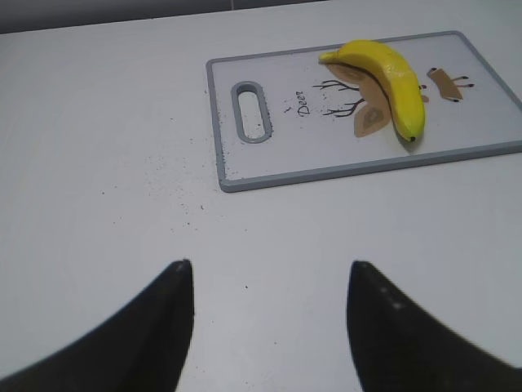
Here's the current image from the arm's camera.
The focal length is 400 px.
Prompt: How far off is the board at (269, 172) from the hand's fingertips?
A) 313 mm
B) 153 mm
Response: A

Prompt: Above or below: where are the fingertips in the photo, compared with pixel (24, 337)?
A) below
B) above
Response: B

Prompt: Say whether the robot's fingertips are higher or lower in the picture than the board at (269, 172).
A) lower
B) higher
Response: A

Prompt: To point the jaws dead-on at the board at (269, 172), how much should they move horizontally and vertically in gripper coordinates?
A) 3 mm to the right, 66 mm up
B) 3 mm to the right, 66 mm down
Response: B

